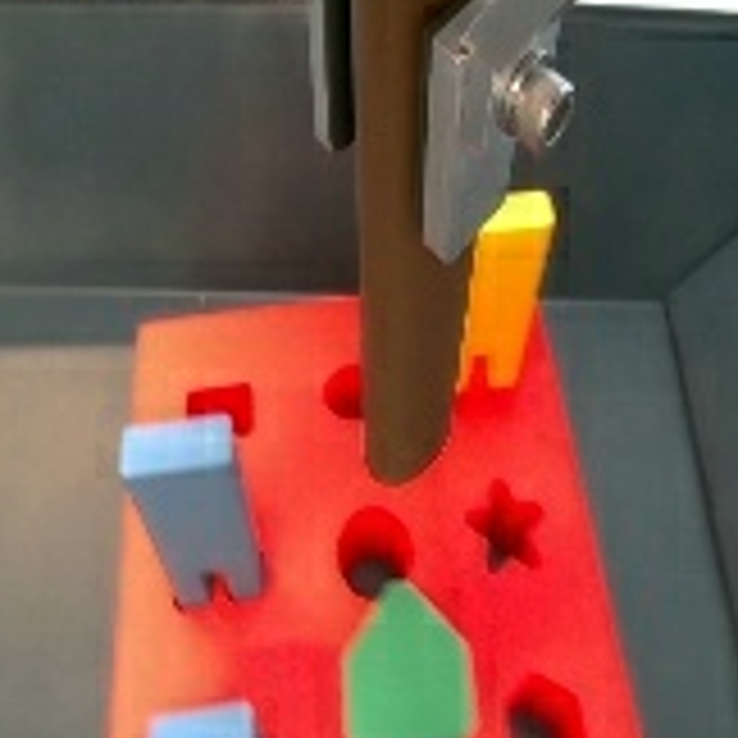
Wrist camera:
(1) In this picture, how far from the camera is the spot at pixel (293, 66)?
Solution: The camera is 38.6 cm from the spot at pixel (293, 66).
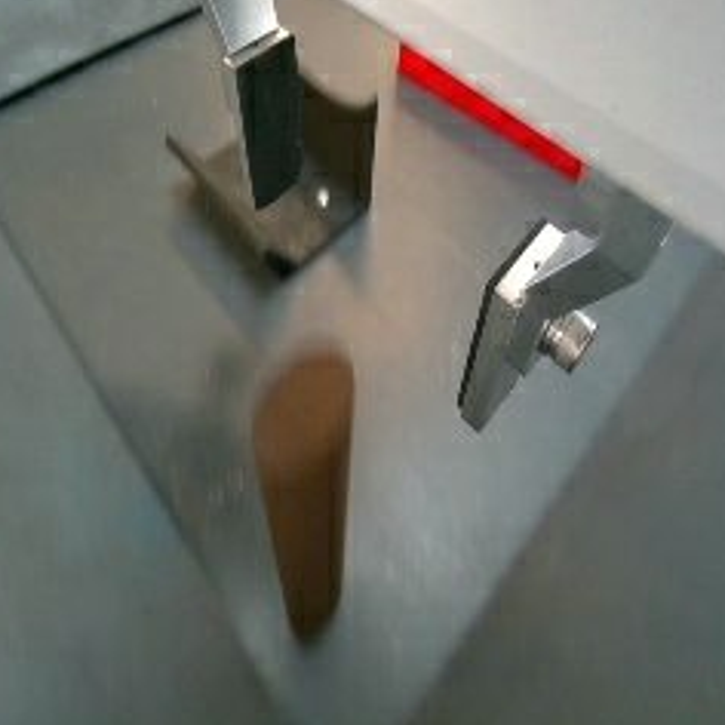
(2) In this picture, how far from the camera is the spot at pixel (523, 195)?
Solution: The camera is 40.6 cm from the spot at pixel (523, 195).
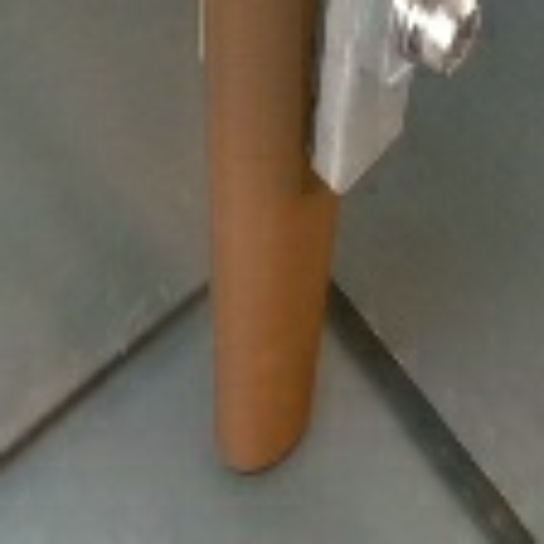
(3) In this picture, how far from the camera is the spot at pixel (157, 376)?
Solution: The camera is 24.2 cm from the spot at pixel (157, 376).
